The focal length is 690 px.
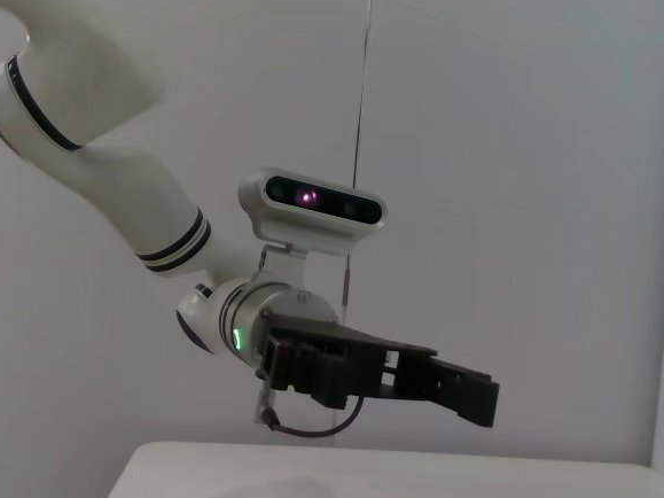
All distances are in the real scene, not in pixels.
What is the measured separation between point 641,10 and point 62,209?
0.621 m

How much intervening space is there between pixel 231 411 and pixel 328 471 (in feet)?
0.391

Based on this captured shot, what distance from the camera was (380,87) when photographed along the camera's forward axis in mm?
702

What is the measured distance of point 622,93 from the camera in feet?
2.419

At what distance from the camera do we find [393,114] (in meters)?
0.709

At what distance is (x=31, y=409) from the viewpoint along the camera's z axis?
0.695 m

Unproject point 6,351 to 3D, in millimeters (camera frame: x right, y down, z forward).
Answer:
(-311, 98, 678)

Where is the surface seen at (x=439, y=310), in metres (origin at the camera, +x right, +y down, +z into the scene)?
(0.116, 0.066, 0.746)

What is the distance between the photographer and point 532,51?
0.717 m

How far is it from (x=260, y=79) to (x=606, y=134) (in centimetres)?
37.0

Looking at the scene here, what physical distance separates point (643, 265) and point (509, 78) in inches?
10.08

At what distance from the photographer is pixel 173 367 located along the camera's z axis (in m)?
0.714

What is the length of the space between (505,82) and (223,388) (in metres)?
0.431

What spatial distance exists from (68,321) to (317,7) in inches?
15.37

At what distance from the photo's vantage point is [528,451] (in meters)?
0.777

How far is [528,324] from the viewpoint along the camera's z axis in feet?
2.481

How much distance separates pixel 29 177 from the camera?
0.658 m

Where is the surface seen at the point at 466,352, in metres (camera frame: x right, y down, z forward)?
(0.146, 0.113, 0.755)
